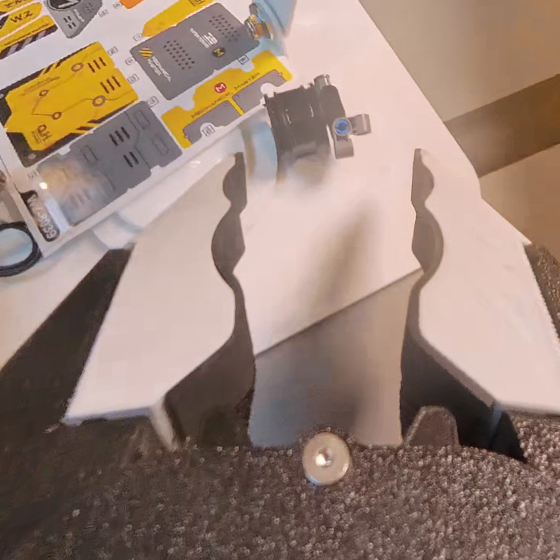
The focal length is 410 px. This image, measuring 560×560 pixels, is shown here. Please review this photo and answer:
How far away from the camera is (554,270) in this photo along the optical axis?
8.0 cm

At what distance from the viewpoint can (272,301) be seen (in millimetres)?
169

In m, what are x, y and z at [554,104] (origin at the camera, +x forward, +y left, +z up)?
(0.163, -0.127, 0.081)

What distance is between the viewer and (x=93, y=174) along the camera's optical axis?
0.180 m

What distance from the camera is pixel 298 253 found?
170 mm

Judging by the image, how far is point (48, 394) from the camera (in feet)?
0.240

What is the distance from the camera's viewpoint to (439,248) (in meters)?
0.092

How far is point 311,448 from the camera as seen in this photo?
0.193ft

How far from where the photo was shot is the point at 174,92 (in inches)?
7.14

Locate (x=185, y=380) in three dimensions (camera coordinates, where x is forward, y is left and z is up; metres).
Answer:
(0.072, 0.014, -0.015)

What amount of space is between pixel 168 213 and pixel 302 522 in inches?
2.99

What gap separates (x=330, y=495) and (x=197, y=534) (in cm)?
1.5

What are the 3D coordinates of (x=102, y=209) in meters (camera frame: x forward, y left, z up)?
(0.177, 0.071, 0.031)

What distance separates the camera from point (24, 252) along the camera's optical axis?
0.187m
